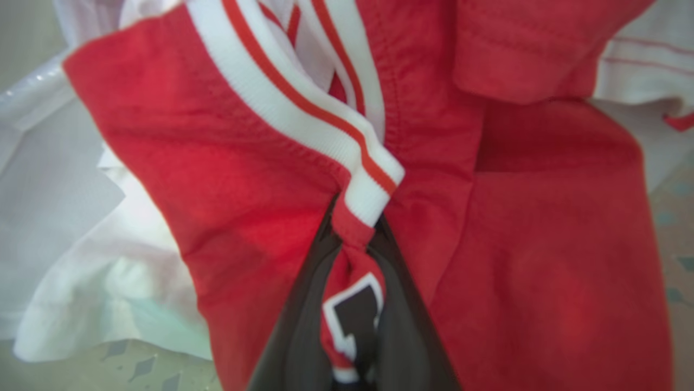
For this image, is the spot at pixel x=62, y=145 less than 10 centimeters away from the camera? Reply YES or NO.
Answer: NO
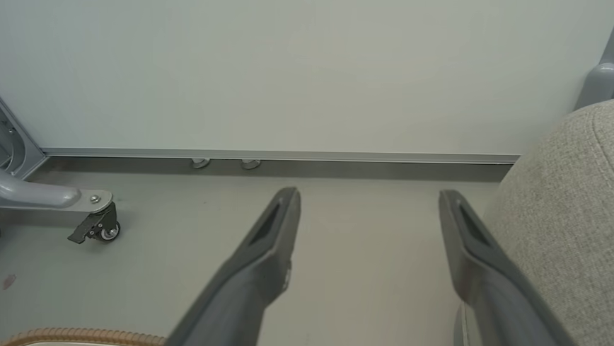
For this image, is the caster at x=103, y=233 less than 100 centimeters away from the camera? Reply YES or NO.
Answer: YES
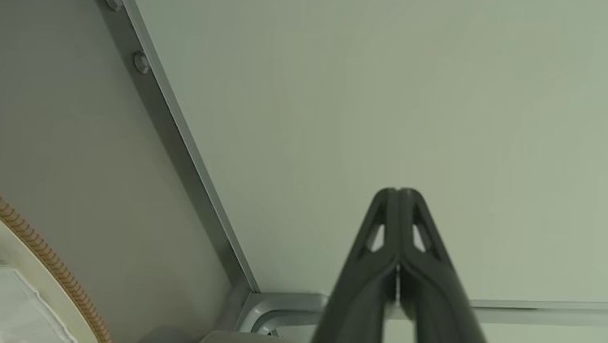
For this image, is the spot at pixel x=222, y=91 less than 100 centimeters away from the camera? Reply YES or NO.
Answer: YES
